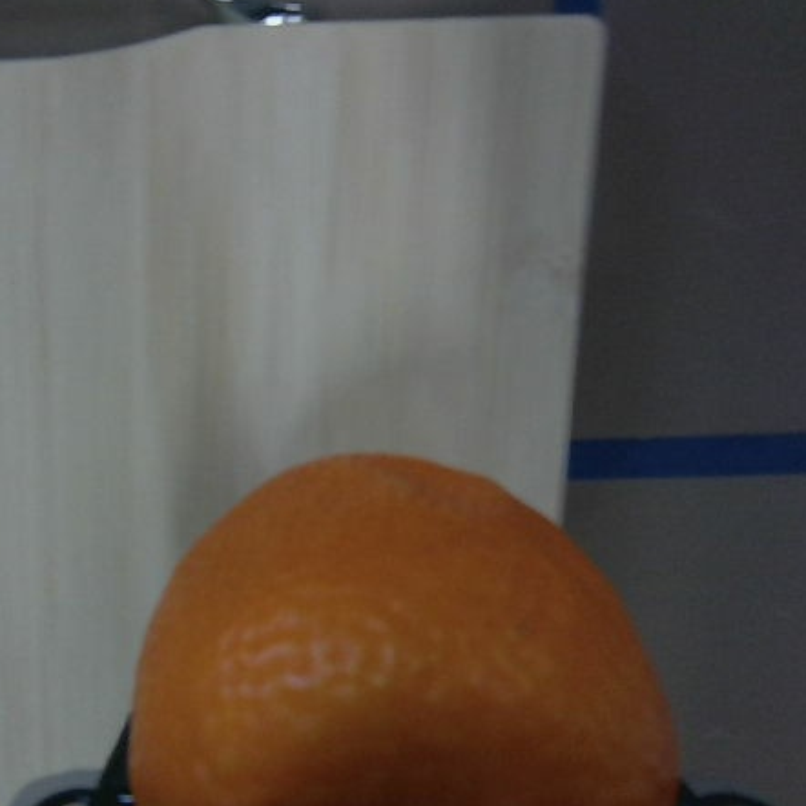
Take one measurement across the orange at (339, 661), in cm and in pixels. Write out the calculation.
Real size: about 6.9 cm
Opposite edges: (141, 661), (648, 661)
Size in pixels = 648 - 141 = 507 px
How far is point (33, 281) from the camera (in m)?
0.189
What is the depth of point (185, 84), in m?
0.181
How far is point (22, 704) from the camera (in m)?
0.208
